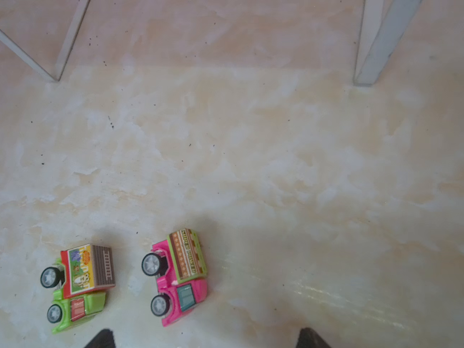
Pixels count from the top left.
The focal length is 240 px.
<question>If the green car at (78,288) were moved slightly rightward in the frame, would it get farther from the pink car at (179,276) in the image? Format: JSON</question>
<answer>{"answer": "no"}</answer>
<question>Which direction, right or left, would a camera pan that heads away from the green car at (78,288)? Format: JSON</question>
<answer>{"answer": "right"}</answer>
